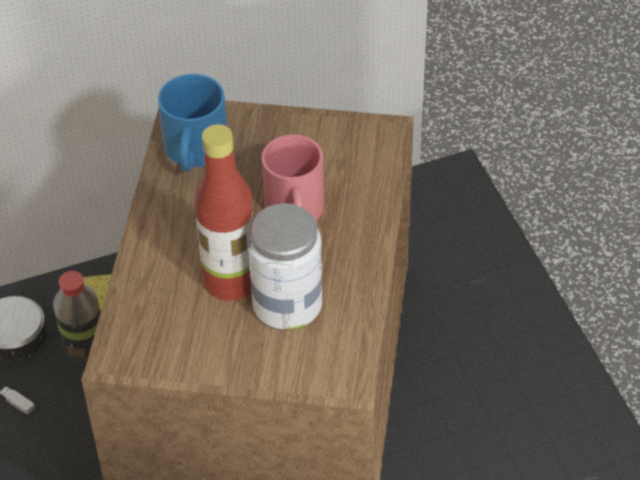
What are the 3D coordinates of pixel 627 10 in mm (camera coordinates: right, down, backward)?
(664, -496, -3490)

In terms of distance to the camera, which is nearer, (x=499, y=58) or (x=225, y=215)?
(x=225, y=215)

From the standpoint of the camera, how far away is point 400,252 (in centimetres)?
213.6

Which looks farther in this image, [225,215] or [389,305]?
[389,305]

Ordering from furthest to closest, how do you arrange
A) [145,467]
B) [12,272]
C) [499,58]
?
[499,58] > [12,272] > [145,467]

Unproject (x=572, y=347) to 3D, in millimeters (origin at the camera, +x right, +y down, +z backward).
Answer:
(326, 139, -2084)

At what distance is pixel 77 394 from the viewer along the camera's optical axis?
2.049 metres

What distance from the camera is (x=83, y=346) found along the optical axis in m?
2.051

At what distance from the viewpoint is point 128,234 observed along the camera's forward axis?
1.840 meters

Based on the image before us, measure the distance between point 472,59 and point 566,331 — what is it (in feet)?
4.563

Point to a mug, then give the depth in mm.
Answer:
(294, 164), 1858 mm

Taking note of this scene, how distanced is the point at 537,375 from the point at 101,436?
1.920ft

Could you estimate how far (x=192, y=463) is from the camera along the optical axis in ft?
5.932

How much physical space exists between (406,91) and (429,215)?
314mm

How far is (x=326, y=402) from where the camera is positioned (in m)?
1.687

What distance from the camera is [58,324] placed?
2.037 meters

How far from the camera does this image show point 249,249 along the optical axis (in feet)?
5.516

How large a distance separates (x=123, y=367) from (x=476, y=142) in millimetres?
1645
